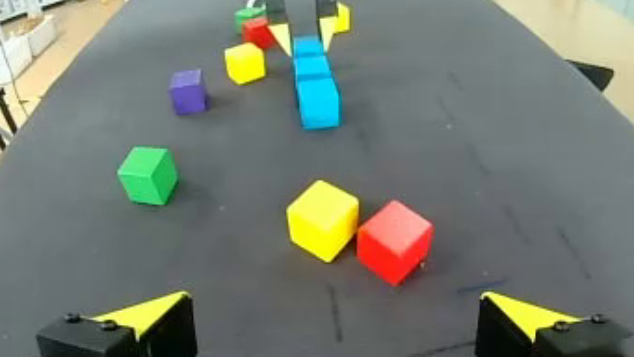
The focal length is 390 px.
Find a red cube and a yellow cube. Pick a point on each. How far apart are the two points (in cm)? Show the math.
Red cube: at (395, 238), depth ≈ 20.3 cm
Yellow cube: at (324, 216), depth ≈ 21.6 cm
Difference in the image plane ≈ 3.9 cm
Depth difference = 21.6 − 20.3 = 1.3 cm
Total distance = √(difference in the image plane² + depth difference²) = √(3.9² + 1.3²) = 4.1 cm
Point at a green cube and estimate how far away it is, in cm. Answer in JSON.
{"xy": [149, 170], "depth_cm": 24.3}
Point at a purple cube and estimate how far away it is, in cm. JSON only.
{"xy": [186, 90], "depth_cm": 33.0}
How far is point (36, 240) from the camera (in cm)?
22.4
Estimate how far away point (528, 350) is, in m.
0.073
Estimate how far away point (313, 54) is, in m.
0.374
